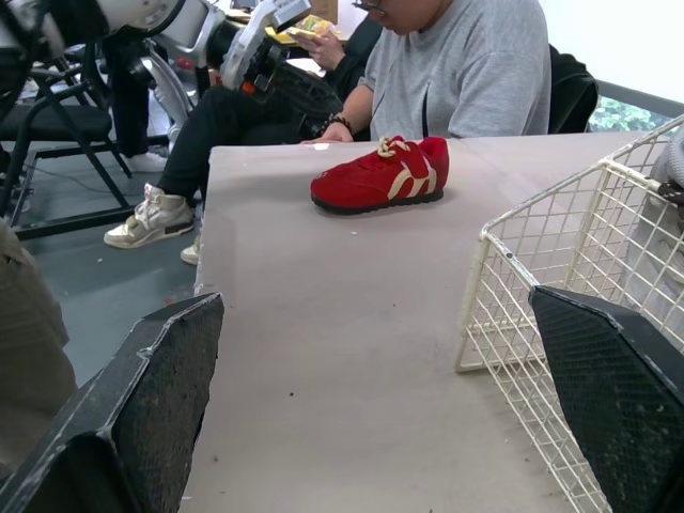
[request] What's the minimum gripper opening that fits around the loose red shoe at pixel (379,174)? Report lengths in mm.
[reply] 66
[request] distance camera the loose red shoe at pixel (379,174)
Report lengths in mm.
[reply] 433
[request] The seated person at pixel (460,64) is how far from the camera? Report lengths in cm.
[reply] 80.0
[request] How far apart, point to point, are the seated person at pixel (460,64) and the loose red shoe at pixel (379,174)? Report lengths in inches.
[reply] 19.7
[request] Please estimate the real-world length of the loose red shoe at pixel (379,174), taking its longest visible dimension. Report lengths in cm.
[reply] 15.5
